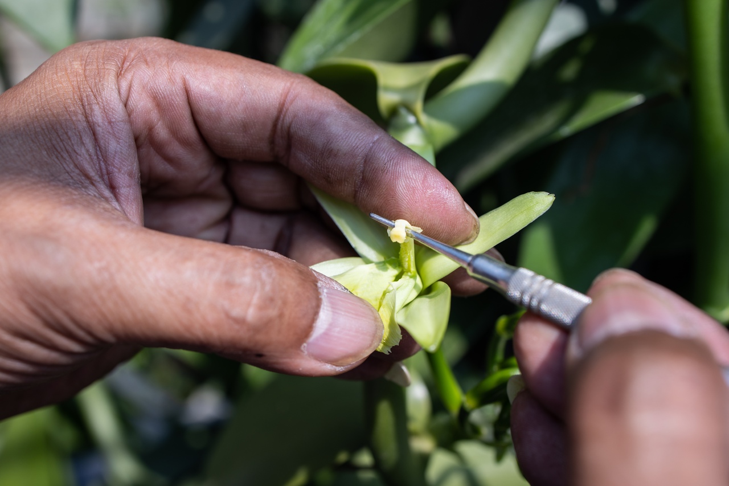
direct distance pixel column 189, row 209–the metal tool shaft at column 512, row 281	12.6cm
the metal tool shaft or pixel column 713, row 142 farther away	pixel column 713, row 142
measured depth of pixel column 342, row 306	18.6cm
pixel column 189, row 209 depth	26.0cm
